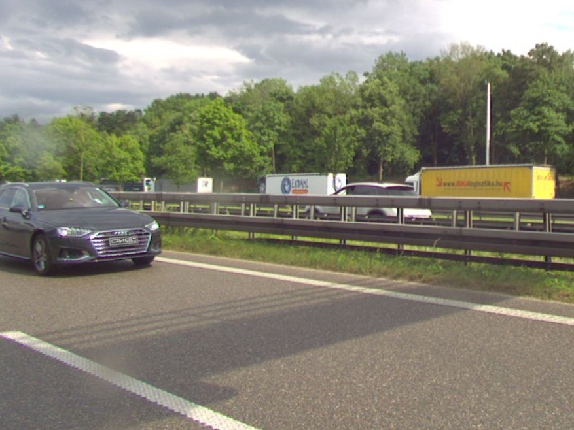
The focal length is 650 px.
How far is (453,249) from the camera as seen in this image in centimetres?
908

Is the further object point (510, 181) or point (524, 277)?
point (510, 181)

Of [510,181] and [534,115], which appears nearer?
[510,181]

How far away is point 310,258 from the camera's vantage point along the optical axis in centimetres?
1104

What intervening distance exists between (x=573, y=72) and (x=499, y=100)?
8402 mm

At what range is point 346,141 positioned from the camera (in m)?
51.0

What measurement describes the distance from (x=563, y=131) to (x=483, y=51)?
2103 centimetres

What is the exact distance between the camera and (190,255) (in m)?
13.4

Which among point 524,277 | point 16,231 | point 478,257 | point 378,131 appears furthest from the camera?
point 378,131

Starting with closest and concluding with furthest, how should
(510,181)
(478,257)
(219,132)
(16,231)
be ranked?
(478,257)
(16,231)
(510,181)
(219,132)

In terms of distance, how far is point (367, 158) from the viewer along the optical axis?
73.6m

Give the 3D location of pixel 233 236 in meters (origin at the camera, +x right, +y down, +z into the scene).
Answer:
(-1.07, 0.42, 14.10)

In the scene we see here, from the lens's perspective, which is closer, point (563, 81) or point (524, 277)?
point (524, 277)

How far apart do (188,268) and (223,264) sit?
27.0 inches

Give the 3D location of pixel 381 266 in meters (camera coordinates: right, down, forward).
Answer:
(1.46, 0.76, 9.85)

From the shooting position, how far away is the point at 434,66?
74.0 meters

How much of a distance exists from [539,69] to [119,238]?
199 feet

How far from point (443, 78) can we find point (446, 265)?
69899 millimetres

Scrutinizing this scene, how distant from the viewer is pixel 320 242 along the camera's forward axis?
1271 centimetres

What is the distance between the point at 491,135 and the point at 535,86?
1399cm

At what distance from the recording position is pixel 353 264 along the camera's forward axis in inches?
401

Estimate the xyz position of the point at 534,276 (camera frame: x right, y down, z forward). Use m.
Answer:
(3.23, 0.80, 8.20)

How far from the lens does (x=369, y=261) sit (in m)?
10.1
